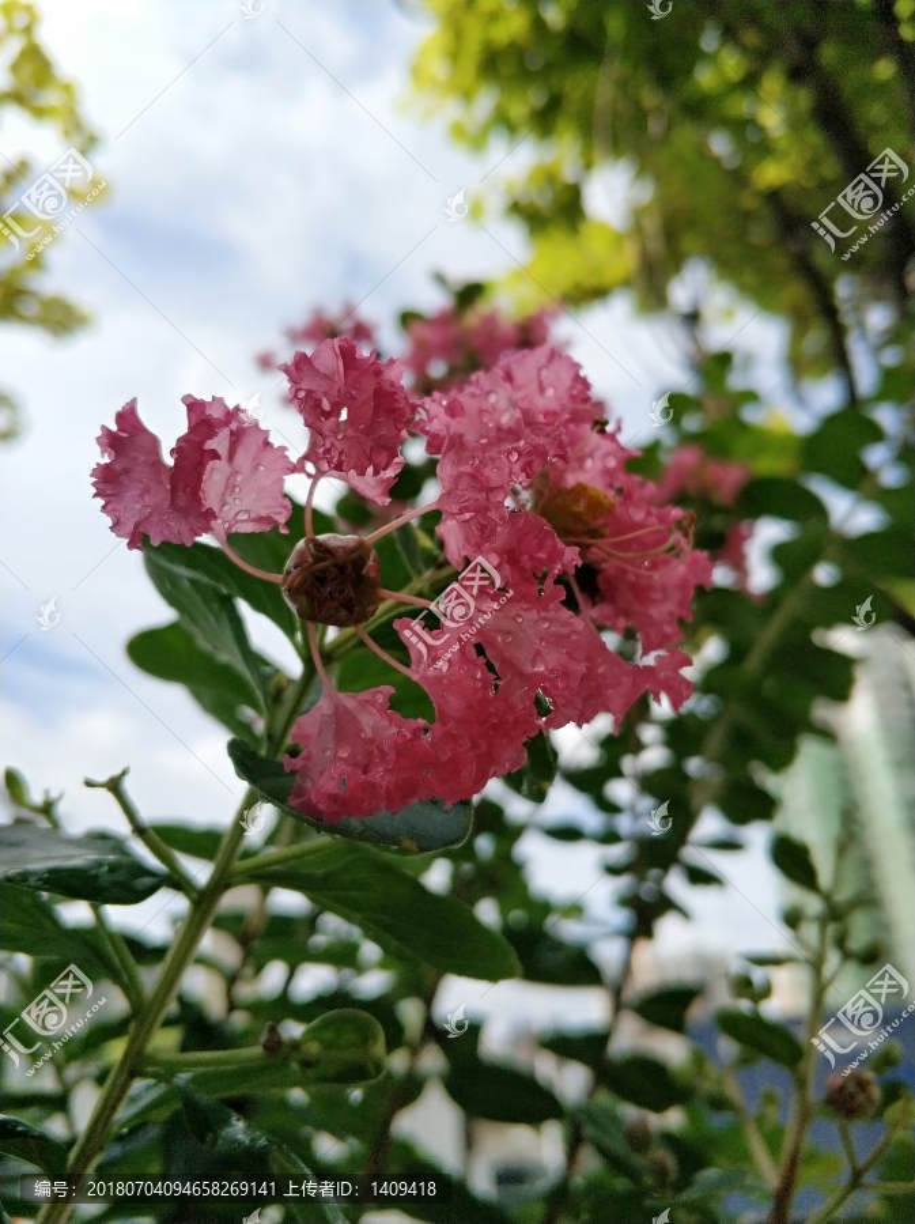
Whats the length of the ruffled pink petal at <351, 414>
1.6cm
In the real world, how wide is the crepe myrtle blossom at <490, 516>?
a: 5.7cm
b: 2.8cm
a: 5.7cm
